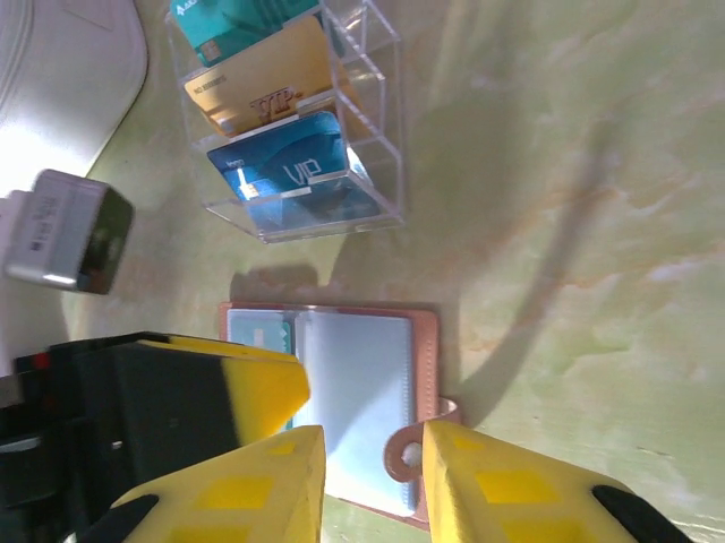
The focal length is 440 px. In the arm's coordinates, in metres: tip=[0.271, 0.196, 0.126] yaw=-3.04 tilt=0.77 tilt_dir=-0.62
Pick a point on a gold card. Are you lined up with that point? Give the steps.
Gold card: pixel (255, 95)
Spot straight below the gripper: (534, 365)
Offset right in the image: about -0.112 m
Offset up in the image: about 0.130 m
Image right, in the arm's axes = (cos(yaw), sin(yaw)) = (cos(-3.04), sin(-3.04)) = (-0.995, -0.101)
Image up, in the arm's axes = (-sin(yaw), cos(yaw)) = (0.101, -0.995)
Move = offset right * image right + offset up * image up = -0.112 * (-0.995, -0.101) + 0.130 * (0.101, -0.995) = (0.125, -0.118) m
Goal = tip + move = (0.271, 0.196) + (0.125, -0.118) = (0.396, 0.078) m
Distance to move = sqrt(0.125^2 + (-0.118)^2) = 0.172 m
Lined up (within 0.02 m)? 0.172 >= 0.02, so no
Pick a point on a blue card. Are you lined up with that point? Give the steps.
Blue card: pixel (289, 170)
Spot straight below the gripper: (534, 365)
Offset right in the image: about -0.104 m
Offset up in the image: about 0.094 m
Image right, in the arm's axes = (cos(yaw), sin(yaw)) = (cos(-3.04), sin(-3.04)) = (-0.995, -0.101)
Image up, in the arm's axes = (-sin(yaw), cos(yaw)) = (0.101, -0.995)
Move = offset right * image right + offset up * image up = -0.104 * (-0.995, -0.101) + 0.094 * (0.101, -0.995) = (0.113, -0.083) m
Goal = tip + move = (0.271, 0.196) + (0.113, -0.083) = (0.384, 0.113) m
Distance to move = sqrt(0.113^2 + (-0.083)^2) = 0.140 m
Lined up (within 0.02 m)? 0.140 >= 0.02, so no
